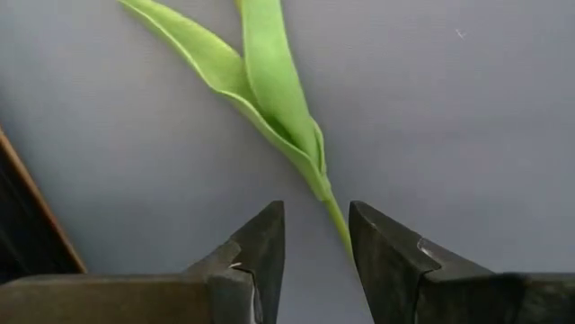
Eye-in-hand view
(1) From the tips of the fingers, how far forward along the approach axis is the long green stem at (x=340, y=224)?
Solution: Roughly 2.0 cm
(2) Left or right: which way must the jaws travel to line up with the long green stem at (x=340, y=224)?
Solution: Right
